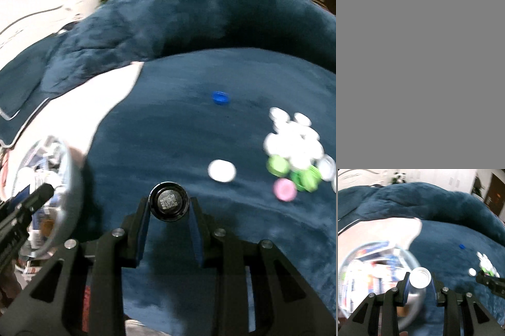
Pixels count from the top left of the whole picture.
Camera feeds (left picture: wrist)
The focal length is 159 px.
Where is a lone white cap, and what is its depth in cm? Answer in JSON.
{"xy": [222, 171], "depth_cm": 19.8}
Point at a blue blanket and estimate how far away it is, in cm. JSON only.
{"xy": [169, 135], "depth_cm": 26.7}
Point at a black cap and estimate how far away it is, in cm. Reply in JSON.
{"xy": [169, 205], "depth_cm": 11.4}
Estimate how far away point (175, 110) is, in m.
0.29
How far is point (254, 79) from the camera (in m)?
0.28
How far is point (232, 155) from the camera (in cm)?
21.8
